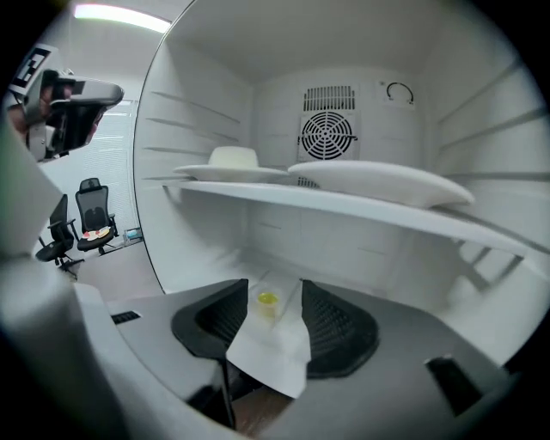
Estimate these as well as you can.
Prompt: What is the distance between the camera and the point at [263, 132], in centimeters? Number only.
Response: 23.6

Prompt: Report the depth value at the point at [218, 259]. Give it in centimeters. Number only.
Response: 26.4

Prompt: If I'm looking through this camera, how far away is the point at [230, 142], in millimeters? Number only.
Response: 230

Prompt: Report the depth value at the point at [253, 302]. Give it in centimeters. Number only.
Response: 17.6

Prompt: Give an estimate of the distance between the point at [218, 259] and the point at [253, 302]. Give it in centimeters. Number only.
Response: 13.3

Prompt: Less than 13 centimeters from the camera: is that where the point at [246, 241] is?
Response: no

